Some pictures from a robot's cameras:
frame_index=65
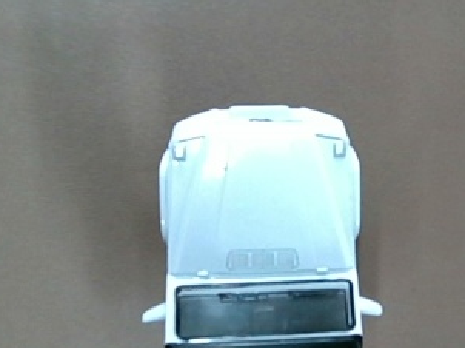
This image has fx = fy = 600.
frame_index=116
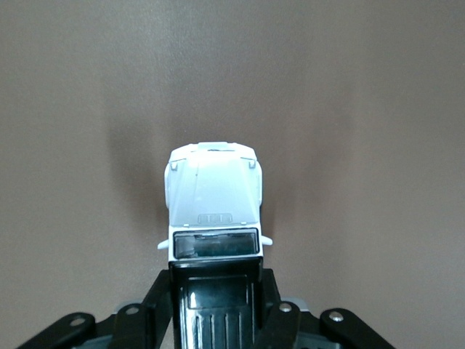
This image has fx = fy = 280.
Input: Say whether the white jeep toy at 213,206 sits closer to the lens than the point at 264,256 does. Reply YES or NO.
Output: YES.
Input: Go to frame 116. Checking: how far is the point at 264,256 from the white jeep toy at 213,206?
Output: Straight line: 6.5cm.
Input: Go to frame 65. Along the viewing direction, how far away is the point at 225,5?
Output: Estimated at 17.6cm.
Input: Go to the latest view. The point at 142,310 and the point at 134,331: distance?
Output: 2.0cm
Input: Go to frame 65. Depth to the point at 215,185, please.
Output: Its depth is about 13.7cm.
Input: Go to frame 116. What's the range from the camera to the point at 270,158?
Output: The camera is 17.2cm from the point at 270,158.
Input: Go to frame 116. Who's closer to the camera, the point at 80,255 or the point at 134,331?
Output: Pretty sure it's the point at 134,331.
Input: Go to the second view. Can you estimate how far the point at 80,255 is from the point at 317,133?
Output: I'd say 16.3cm.
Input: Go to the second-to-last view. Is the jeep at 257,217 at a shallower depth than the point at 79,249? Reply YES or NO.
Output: YES.
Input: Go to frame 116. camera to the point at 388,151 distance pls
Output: Depth: 17.8cm.
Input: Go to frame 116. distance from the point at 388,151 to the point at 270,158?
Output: The distance is about 7.6cm.
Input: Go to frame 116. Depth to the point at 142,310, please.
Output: About 11.6cm from the camera.
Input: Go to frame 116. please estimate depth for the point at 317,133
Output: Its depth is about 17.2cm.
